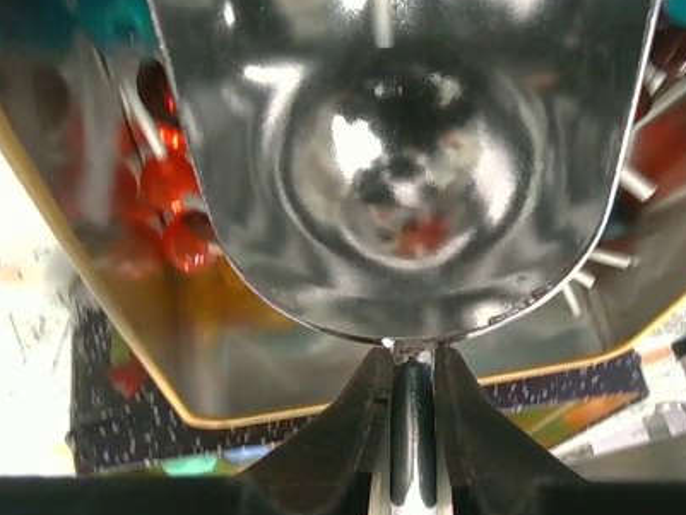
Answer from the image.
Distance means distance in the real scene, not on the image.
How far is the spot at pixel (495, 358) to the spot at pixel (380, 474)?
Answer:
10.4cm.
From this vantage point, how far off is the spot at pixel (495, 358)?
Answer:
17.5cm.
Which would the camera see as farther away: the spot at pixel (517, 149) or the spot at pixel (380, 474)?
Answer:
The spot at pixel (517, 149).
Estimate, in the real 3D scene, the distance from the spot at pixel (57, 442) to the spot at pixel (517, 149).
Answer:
28.4cm.
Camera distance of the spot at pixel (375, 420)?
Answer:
9.8cm.
